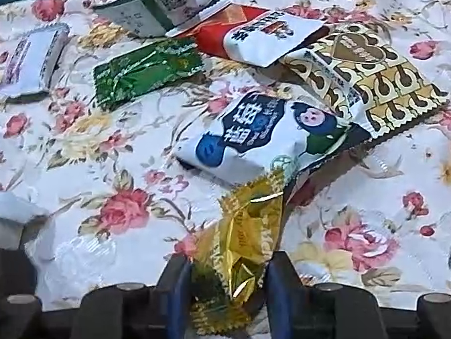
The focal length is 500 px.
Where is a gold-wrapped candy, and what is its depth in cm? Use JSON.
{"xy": [233, 252], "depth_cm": 13.4}
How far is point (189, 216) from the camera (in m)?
0.194
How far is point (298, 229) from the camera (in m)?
0.181
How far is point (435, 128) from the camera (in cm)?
20.1
